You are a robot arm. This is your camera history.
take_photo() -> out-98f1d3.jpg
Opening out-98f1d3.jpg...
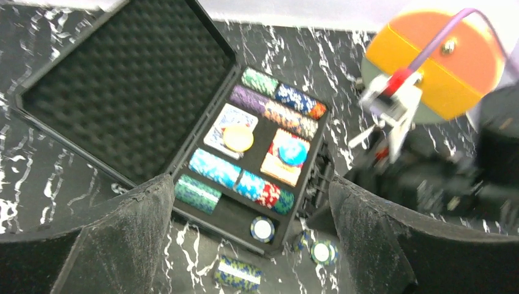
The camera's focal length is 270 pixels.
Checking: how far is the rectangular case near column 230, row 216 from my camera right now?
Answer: Roughly 43.4 centimeters.
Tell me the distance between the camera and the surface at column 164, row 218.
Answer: Roughly 13.3 centimeters.
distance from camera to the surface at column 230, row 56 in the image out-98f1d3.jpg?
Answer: Roughly 54.1 centimeters.
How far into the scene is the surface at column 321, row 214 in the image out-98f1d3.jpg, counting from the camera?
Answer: Roughly 28.9 centimeters.
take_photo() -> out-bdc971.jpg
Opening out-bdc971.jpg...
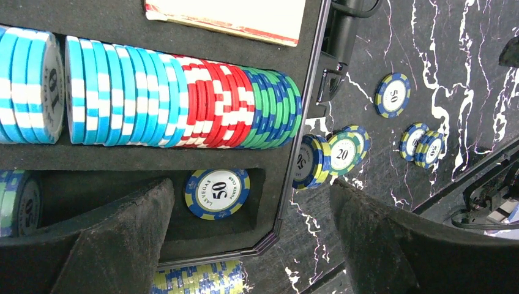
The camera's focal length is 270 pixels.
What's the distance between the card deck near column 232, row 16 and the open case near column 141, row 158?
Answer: Roughly 7.1 centimeters.
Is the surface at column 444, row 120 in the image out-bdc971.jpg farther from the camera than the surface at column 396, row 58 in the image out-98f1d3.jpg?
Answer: No.
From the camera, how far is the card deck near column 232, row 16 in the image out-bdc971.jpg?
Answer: Roughly 10.5 centimeters.
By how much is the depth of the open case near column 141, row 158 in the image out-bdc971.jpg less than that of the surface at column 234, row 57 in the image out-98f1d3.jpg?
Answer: 42.4 centimeters.
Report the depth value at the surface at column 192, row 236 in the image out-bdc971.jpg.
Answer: Roughly 14.4 centimeters.
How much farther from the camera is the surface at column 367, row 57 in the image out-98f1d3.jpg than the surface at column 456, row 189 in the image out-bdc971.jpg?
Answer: 23.4 centimeters.
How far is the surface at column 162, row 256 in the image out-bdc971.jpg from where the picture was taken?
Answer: Roughly 13.7 centimeters.
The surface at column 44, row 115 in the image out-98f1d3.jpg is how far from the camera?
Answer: Roughly 32.0 centimeters.
